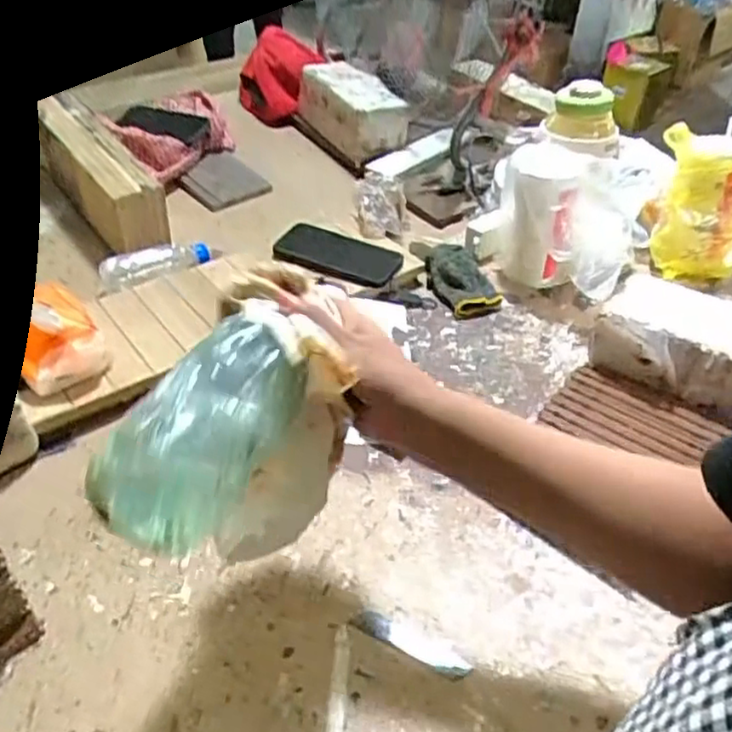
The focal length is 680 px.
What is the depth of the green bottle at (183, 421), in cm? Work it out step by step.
Opposite edges: (281, 314), (125, 539)
Actual size ≈ 16.8 cm
Apparent size = √((281 − 125)² + (539 − 314)²) = 274 px
Depth = focal length × actual size / apparent size = 680 × 16.8 / 274 = 41.7 cm
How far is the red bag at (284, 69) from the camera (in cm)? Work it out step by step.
Opposite edges: (297, 38), (255, 116)
Actual size ≈ 18.7 cm
Apparent size = √((297 − 255)² + (116 − 38)²) = 89 px
Depth = focal length × actual size / apparent size = 680 × 18.7 / 89 = 142.9 cm
